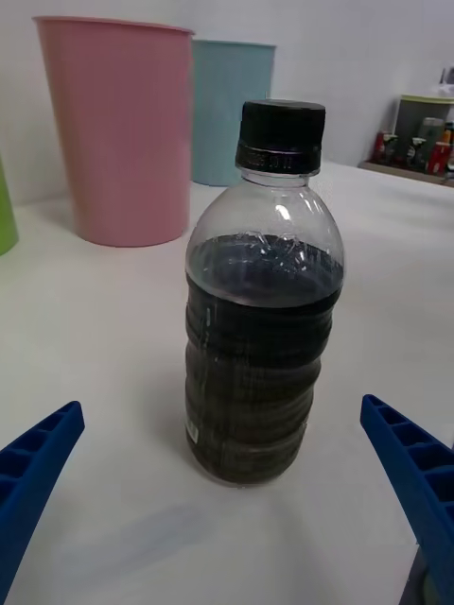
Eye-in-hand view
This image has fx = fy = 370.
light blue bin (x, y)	(230, 110)
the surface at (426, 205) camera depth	65.3 centimetres
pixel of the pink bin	(119, 127)
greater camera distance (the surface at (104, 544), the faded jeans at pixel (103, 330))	can't see any faded jeans
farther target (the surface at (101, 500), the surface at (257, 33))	the surface at (257, 33)
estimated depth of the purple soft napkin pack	not in frame
